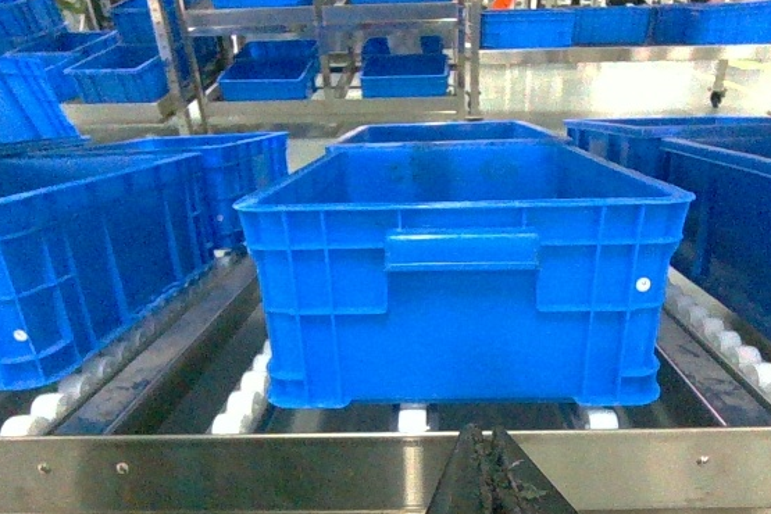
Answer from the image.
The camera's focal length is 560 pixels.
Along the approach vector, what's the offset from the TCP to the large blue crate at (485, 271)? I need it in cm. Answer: About 27.9 centimetres along the axis.
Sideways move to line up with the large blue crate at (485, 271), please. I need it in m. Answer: Approximately 0.028 metres to the right.
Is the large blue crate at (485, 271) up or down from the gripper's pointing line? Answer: Go down.
